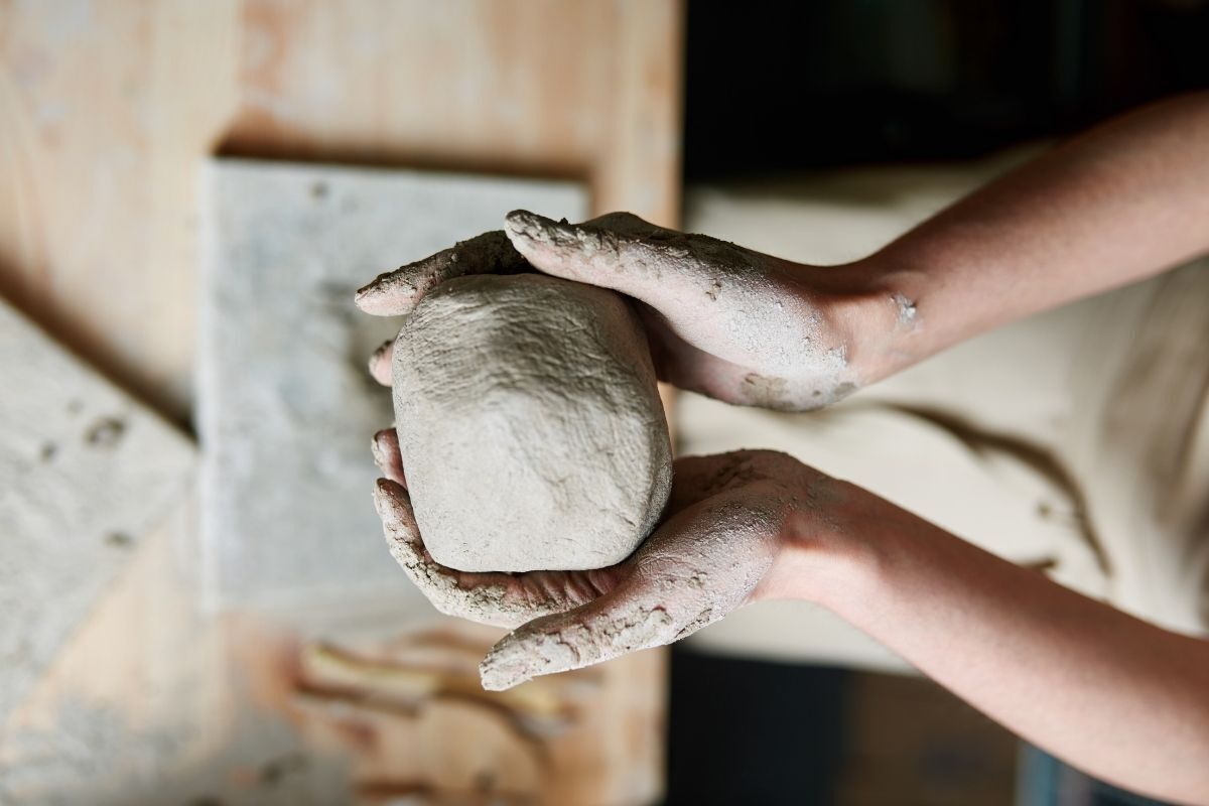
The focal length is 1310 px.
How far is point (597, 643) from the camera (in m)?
0.41
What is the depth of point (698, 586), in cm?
43.0
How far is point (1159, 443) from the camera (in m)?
0.61
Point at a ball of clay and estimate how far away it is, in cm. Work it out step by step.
Position in the image: (528, 424)
Opposite edges: (480, 277), (576, 567)
Apparent size = sqrt((576 - 480)^2 + (567 - 277)^2) = 305 px
True size: about 10.0 cm
Distance = focal length * true size / apparent size = 1310 * 10.0 / 305 = 43.0 cm
